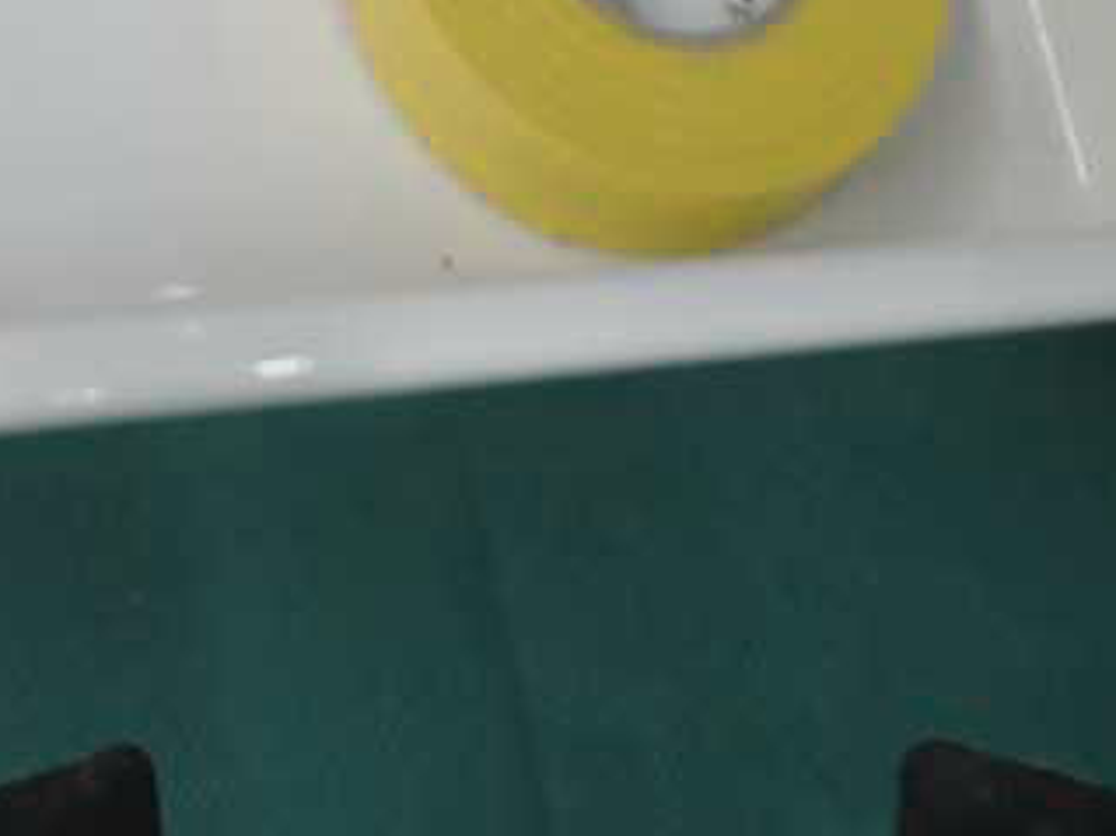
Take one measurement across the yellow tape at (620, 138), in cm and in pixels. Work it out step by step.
Real span ≈ 7.1 cm
Edge pixels: (369, 55), (935, 55)
Apparent span = 935 - 369 = 566 px
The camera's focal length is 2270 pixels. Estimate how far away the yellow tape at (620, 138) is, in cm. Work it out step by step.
Distance from the camera = focal length · real span / apparent span = 2270 · 7.1 / 566 = 28.5 cm
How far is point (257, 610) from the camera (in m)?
0.27
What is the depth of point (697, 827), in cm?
27.5
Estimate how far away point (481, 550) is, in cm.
27.7
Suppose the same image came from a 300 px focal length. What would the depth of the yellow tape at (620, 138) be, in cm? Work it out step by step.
Distance from the camera = focal length · real span / apparent span = 300 · 7.1 / 566 = 3.8 cm
